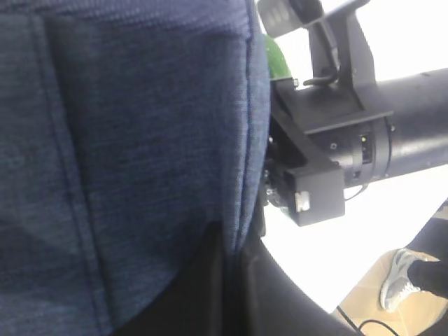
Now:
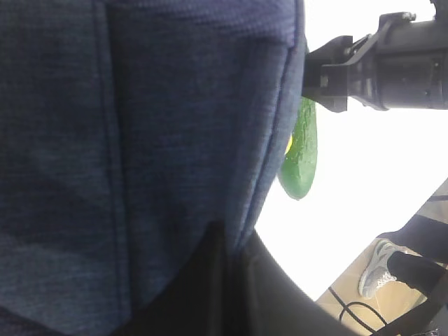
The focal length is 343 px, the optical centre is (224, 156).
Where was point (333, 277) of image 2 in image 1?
[343, 293]
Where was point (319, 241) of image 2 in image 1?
[324, 254]
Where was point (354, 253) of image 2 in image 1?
[365, 266]
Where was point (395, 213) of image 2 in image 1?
[407, 220]
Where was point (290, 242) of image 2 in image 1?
[292, 257]
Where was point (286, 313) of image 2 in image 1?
on the gripper
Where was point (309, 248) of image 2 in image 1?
[313, 263]
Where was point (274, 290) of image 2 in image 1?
on the gripper
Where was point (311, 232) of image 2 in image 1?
[314, 245]
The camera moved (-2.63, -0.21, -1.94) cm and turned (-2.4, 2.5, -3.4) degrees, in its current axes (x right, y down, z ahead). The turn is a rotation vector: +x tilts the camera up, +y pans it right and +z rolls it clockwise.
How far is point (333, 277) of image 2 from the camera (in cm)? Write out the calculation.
Match in image 1: (343, 293)
Lens distortion: small
With the camera's turn undone = (343, 293) rotated by (2.4, -2.5, 3.4) degrees = (317, 281)
Parallax in x = 317 - 333 = -16 px
Pixels from centre = 317 - 224 = 93 px
Depth = (focal length * move right - pixels from centre * move ahead) / parallax = (343 * (-2.63) - 93 * (-1.94)) / (-16) = (-902.09 - (-180.42)) / (-16) = -721.67 / (-16) = 45.1 cm
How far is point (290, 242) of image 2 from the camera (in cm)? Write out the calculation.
Match in image 1: (292, 257)
Lens distortion: small
With the camera's turn undone = (292, 257) rotated by (2.4, -2.5, 3.4) degrees = (270, 244)
Parallax in x = 270 - 290 = -20 px
Pixels from centre = 270 - 224 = 46 px
Depth = (focal length * move right - pixels from centre * move ahead) / parallax = (343 * (-2.63) - 46 * (-1.94)) / (-20) = (-902.09 - (-89.24)) / (-20) = -812.85 / (-20) = 40.6 cm
